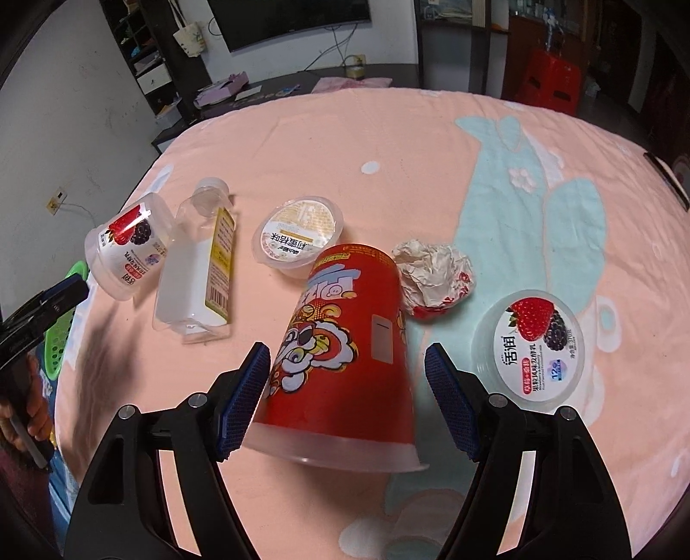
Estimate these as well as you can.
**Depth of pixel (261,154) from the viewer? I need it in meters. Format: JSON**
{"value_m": 0.306}

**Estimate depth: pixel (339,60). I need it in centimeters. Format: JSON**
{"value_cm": 142.3}

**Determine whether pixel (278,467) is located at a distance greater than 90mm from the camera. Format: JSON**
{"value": true}

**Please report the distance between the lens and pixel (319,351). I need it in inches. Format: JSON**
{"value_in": 4.1}

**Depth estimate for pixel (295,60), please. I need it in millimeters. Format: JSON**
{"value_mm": 1431}

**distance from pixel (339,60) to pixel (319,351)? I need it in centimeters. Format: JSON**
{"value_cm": 205.8}

